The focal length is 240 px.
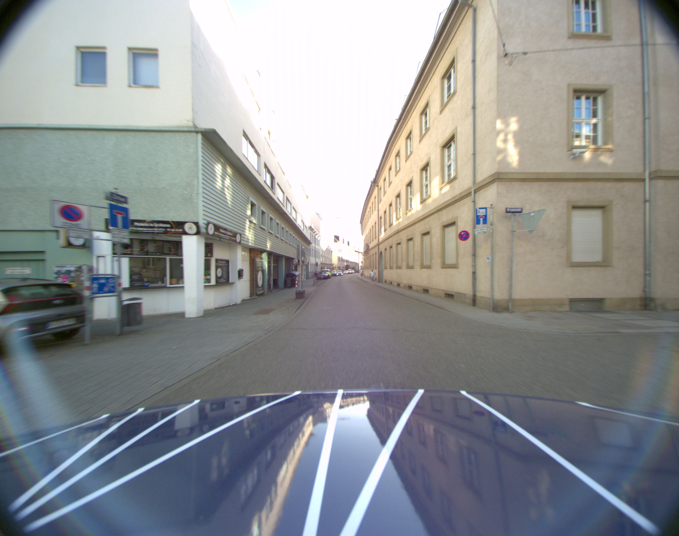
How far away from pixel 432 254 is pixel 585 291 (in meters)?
6.45

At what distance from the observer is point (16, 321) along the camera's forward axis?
4469 millimetres

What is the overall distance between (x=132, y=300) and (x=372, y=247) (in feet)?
101

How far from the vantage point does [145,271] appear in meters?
8.86

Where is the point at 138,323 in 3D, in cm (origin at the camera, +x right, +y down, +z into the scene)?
(-536, 139, 630)

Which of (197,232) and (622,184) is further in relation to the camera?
(622,184)

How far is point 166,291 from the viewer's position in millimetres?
8786

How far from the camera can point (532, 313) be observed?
8532 mm

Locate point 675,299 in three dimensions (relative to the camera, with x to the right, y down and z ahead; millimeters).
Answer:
(11922, 1012, 8484)

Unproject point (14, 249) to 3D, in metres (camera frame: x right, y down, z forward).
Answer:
(-10.62, -0.71, 7.74)

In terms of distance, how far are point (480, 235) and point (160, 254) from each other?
1159 centimetres

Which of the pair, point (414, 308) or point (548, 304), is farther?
point (414, 308)

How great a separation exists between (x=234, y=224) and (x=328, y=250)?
61224 mm

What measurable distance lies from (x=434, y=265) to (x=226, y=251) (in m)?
11.0

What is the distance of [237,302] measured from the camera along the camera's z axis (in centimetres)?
1156

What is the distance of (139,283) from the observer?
27.6 ft

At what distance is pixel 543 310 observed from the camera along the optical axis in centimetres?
855

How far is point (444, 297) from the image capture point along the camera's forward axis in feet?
40.7

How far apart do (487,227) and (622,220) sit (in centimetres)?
498

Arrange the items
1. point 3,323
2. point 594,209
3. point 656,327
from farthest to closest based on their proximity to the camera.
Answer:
point 594,209, point 656,327, point 3,323

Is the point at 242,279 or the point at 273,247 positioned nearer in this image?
the point at 242,279

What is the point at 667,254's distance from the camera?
8.48 metres

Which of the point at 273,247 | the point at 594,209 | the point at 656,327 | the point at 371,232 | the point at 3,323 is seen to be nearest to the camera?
the point at 3,323
